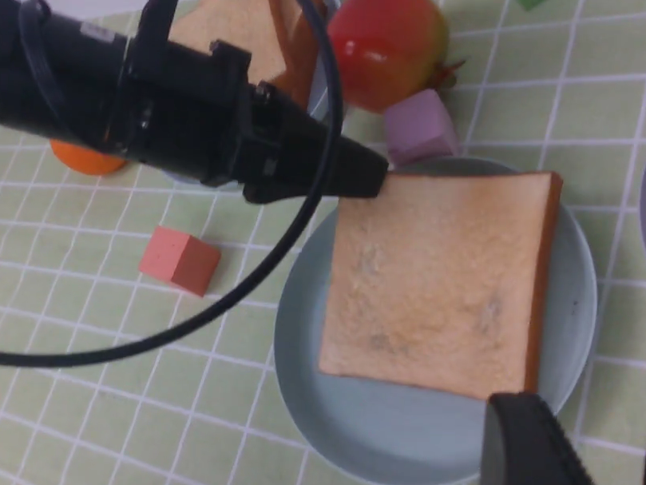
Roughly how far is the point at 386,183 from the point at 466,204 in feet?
0.159

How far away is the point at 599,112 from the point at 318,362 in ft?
0.707

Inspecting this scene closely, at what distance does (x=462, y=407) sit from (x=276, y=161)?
0.161m

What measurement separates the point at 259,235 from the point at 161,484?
7.03 inches

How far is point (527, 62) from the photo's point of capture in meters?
0.455

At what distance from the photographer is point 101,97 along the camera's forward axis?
333 millimetres

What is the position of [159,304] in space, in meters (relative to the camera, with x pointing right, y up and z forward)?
(-0.121, -0.046, 0.532)

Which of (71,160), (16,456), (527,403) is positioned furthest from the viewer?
(71,160)

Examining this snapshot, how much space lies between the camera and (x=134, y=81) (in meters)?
0.331

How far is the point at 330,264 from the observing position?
0.460 meters

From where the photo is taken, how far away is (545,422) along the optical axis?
0.330 feet

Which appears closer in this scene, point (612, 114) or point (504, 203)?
point (504, 203)

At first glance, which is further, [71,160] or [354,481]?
[71,160]

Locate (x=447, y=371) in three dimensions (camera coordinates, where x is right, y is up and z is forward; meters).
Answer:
(0.064, -0.066, 0.370)

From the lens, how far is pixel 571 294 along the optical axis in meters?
0.371

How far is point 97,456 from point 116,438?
0.019 metres

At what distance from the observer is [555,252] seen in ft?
1.248

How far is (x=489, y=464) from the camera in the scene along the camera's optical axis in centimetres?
9.6

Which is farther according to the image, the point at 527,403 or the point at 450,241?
the point at 450,241

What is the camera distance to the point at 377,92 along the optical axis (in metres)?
0.444

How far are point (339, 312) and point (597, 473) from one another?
0.156m

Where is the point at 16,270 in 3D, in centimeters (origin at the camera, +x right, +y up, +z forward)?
(-27.5, -2.5, 64.4)

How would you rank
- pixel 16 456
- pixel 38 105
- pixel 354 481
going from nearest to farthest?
1. pixel 38 105
2. pixel 354 481
3. pixel 16 456
